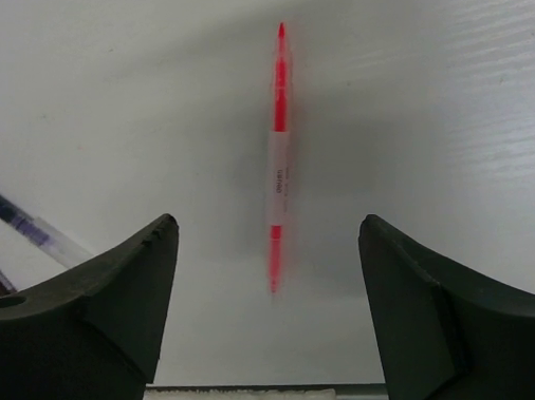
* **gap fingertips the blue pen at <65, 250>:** 169mm.
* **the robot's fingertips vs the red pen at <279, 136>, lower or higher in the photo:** Lower.
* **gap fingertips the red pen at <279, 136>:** 49mm.
